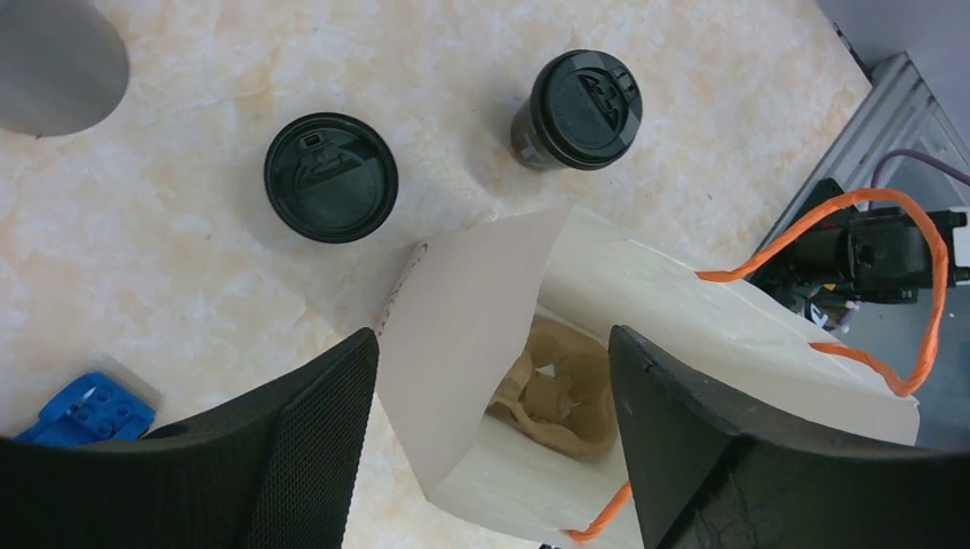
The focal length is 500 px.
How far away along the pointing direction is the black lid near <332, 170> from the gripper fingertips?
8.3 inches
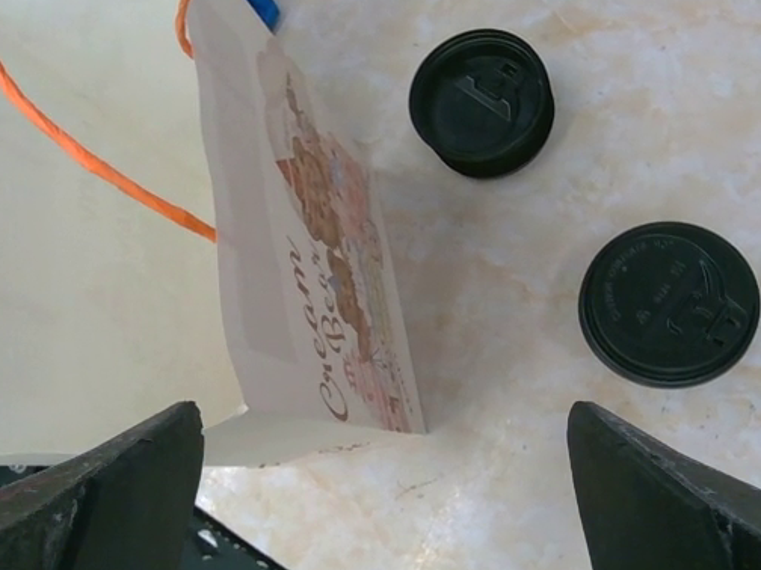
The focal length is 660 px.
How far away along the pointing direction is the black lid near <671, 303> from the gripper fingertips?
5.6 inches
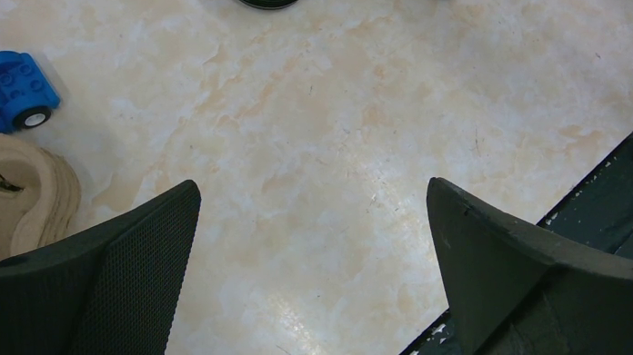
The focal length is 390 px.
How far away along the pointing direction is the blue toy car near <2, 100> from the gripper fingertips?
5.3 inches
